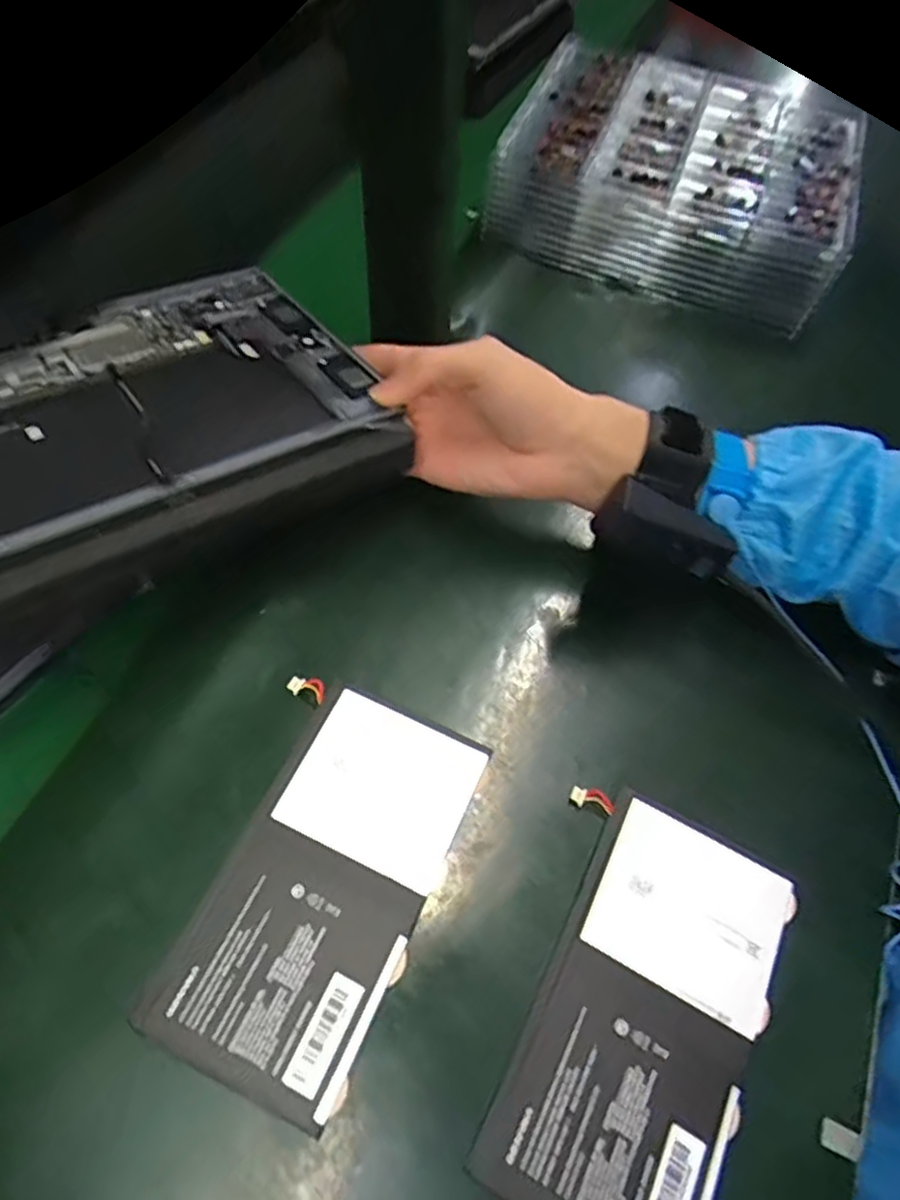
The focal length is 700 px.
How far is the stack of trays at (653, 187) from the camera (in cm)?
54.1
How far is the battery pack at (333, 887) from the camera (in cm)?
32.2
